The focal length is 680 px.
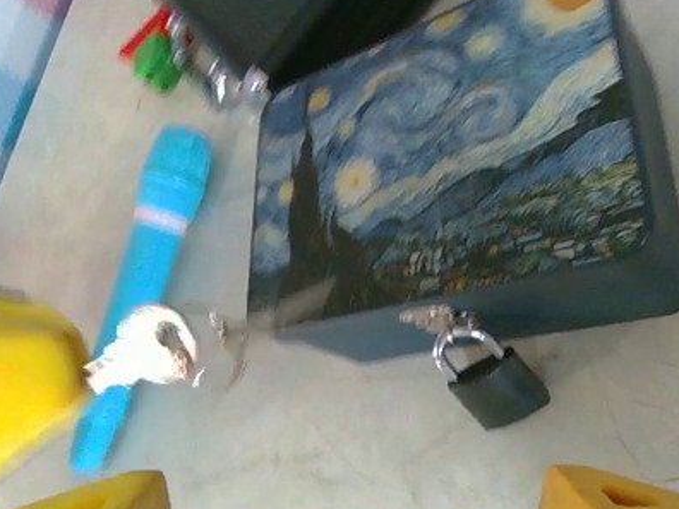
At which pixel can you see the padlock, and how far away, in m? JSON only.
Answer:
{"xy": [491, 381], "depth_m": 0.270}

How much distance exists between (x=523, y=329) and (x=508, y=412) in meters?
0.035

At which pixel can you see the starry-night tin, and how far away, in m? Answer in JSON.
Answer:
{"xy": [462, 155], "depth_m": 0.256}

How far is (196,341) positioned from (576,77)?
16.8 centimetres

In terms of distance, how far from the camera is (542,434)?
27.8cm

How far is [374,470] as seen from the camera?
0.321 meters

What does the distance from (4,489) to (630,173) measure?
0.503m

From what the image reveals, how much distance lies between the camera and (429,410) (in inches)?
12.36

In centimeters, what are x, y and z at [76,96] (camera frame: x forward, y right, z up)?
(66.6, -26.1, 15.6)

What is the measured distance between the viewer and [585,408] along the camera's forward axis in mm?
271

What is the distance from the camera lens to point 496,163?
245mm

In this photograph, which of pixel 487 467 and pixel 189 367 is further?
pixel 487 467

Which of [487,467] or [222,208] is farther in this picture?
[222,208]

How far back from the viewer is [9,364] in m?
0.135

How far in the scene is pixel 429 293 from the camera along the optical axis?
0.803 feet

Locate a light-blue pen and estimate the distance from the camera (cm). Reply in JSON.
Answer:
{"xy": [146, 276], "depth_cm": 44.3}

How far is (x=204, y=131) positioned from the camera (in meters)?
0.505

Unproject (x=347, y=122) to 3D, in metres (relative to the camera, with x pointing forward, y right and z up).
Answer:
(0.300, 0.003, 0.059)

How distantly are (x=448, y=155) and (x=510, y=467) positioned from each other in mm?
133

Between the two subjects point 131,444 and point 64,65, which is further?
point 64,65
